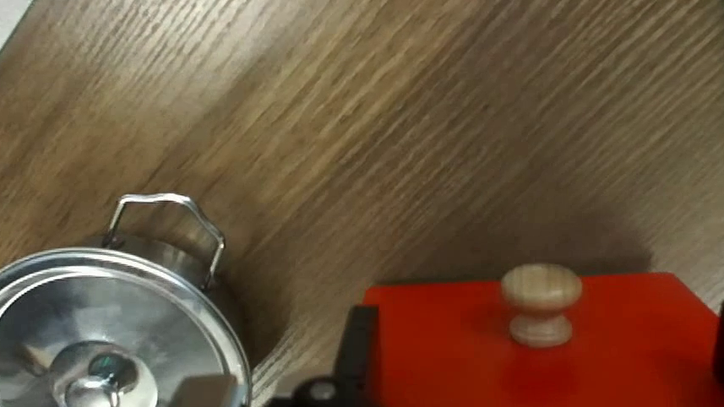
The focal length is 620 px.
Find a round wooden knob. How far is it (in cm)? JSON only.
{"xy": [542, 287], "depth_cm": 18.3}
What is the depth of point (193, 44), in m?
0.208
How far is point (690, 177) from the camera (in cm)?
22.5
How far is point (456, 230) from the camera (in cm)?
23.3
